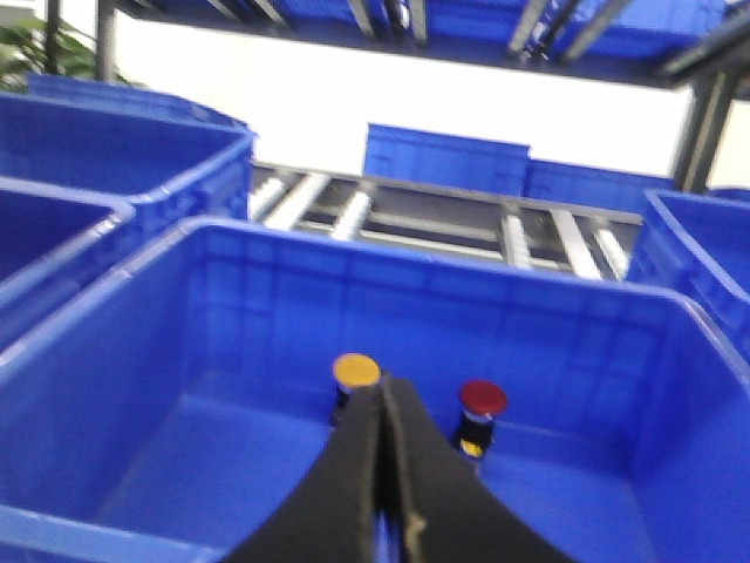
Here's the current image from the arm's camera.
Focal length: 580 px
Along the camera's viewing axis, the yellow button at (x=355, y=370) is 46.6 centimetres out.
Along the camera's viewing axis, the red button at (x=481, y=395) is 45.9 centimetres out.
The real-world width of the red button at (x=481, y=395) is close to 3.8 centimetres.
